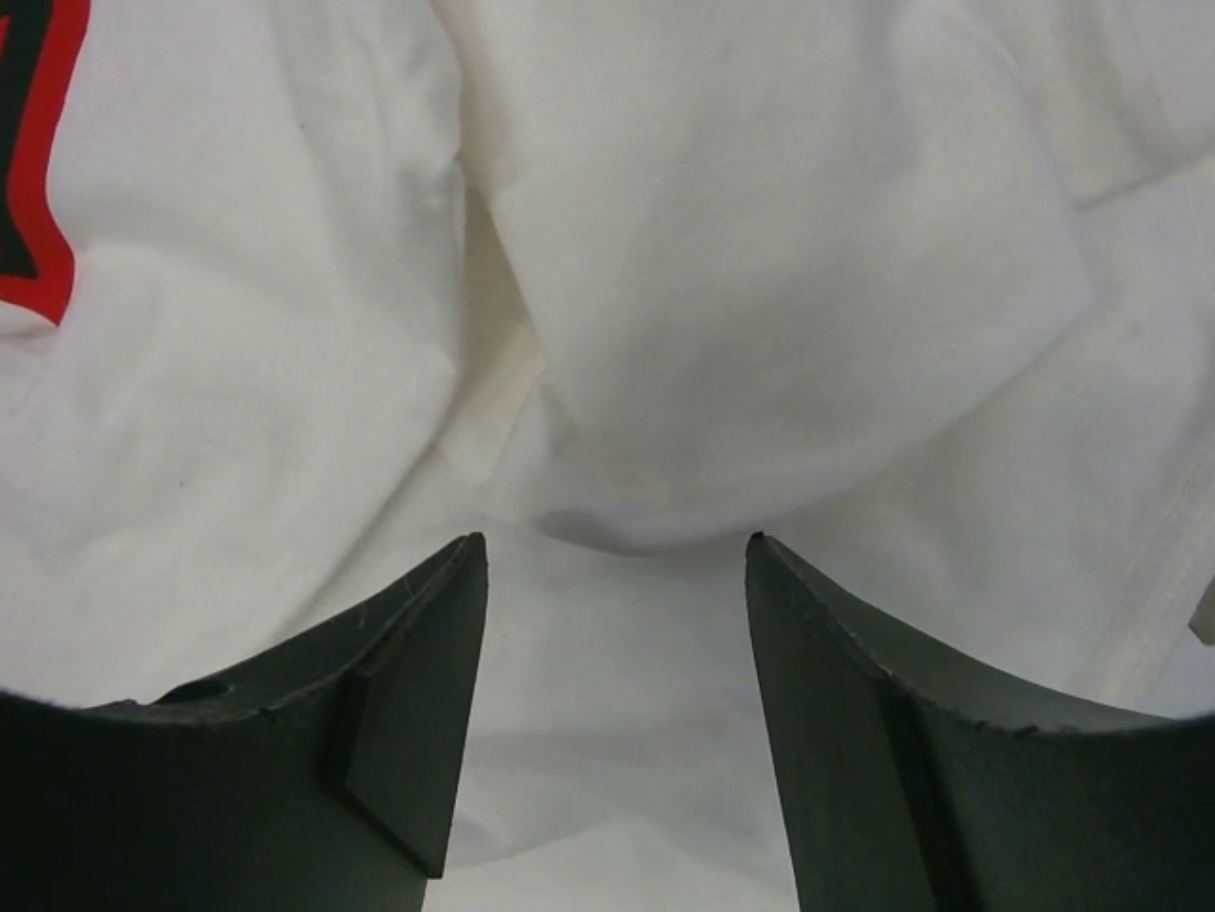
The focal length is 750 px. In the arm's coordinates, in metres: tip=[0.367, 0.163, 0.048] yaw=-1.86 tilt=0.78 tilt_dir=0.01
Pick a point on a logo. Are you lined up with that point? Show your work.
Logo: at (29, 168)
Spot straight below the gripper: (656, 523)
Error right in the image ≈ -0.169 m
Error up in the image ≈ 0.090 m
Image right, in the arm's axes = (cos(yaw), sin(yaw)) = (cos(-1.86), sin(-1.86)) = (-0.285, -0.958)
Image up, in the arm's axes = (-sin(yaw), cos(yaw)) = (0.958, -0.285)
Move = error right · image right + error up · image up = -0.169 · (-0.285, -0.958) + 0.090 · (0.958, -0.285) = (0.134, 0.136) m
Target = tip + move = (0.367, 0.163) + (0.134, 0.136) = (0.501, 0.299) m
Length of the move = √(0.134² + 0.136²) = 0.191 m
Lined up (within 0.02 m)? 0.191 ≥ 0.02, so no
